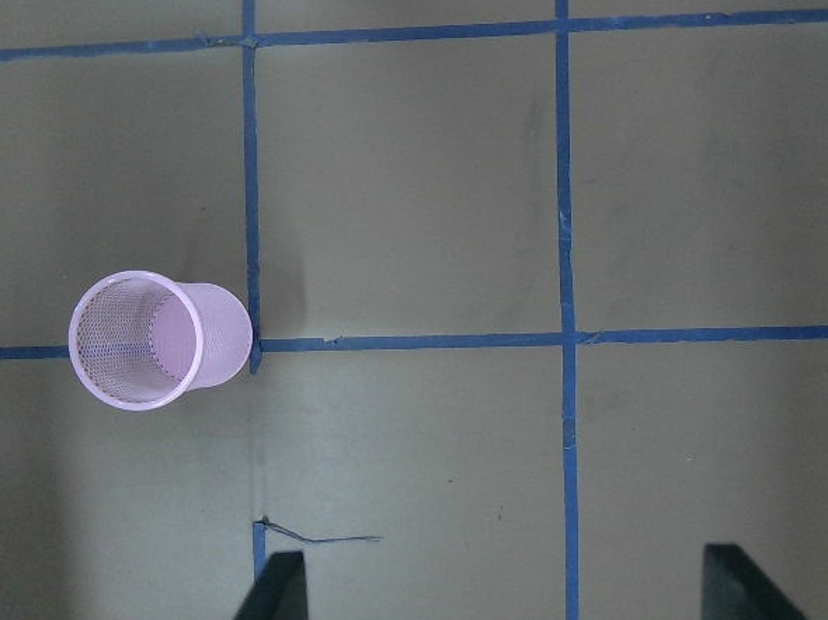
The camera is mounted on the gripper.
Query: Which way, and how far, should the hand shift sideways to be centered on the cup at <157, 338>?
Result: left by 24.6cm
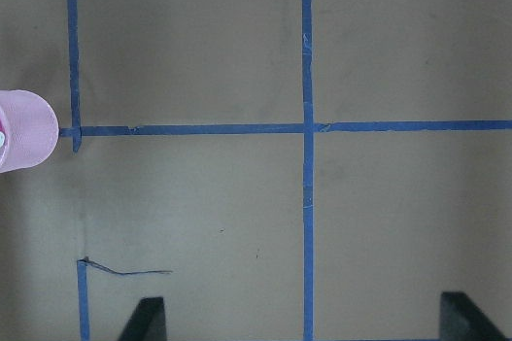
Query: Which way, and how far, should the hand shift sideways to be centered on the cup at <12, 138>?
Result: left by 22.0cm
